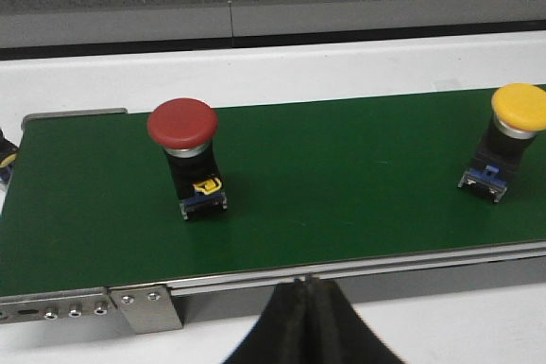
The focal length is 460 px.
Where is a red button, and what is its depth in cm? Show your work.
Pixel: (183, 123)
Edge pixels: (147, 123), (217, 123)
Span in the image = 217 - 147 = 70 px
True span ≈ 3.8 cm
Depth = focal length · true span / span in the image = 460 · 3.8 / 70 = 25.0 cm
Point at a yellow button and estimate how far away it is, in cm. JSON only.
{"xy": [523, 106], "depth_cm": 27.8}
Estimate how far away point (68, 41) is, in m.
0.499
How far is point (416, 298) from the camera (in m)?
0.360
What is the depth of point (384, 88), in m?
0.496
